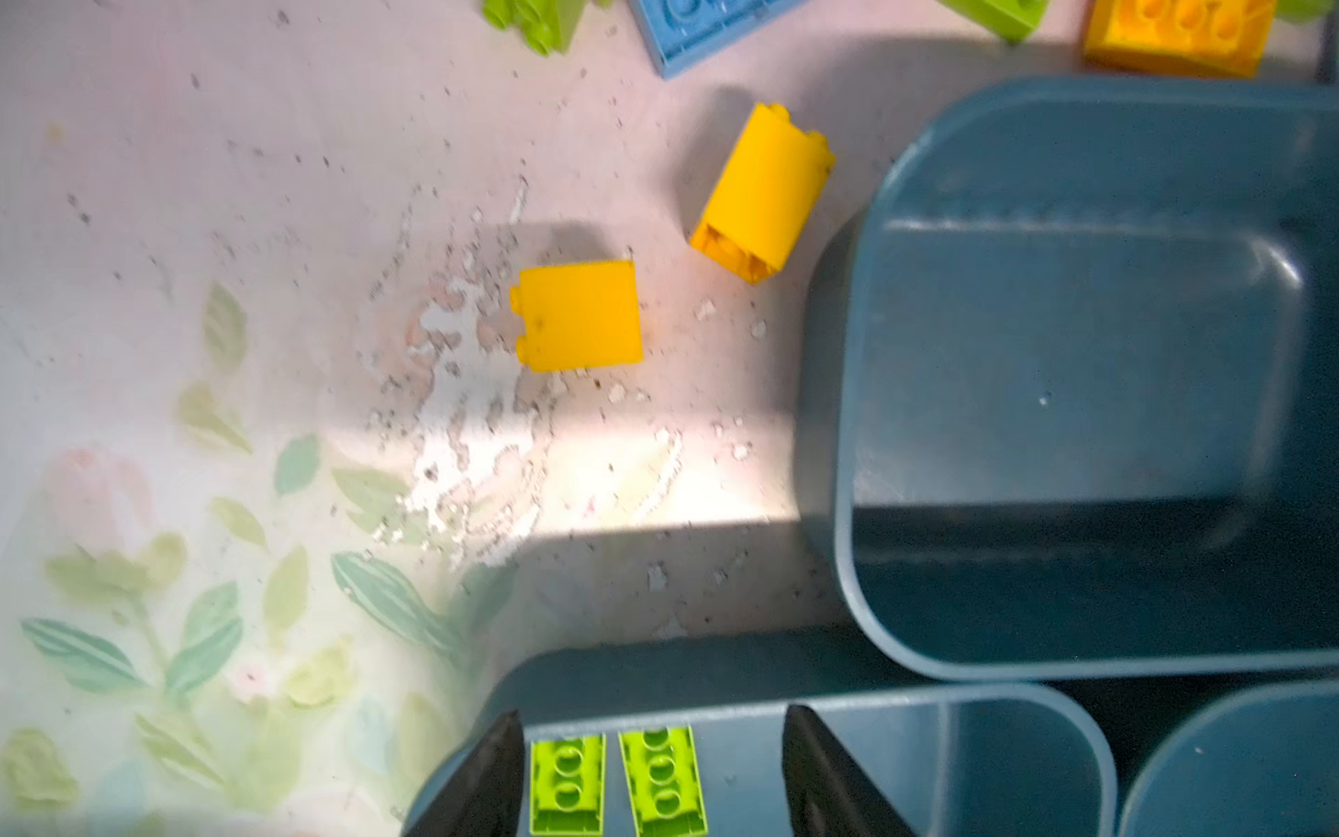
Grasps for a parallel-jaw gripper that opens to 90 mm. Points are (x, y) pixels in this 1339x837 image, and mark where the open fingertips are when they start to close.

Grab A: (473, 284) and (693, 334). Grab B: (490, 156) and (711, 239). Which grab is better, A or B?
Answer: A

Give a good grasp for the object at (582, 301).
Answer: [[570, 243], [591, 397]]

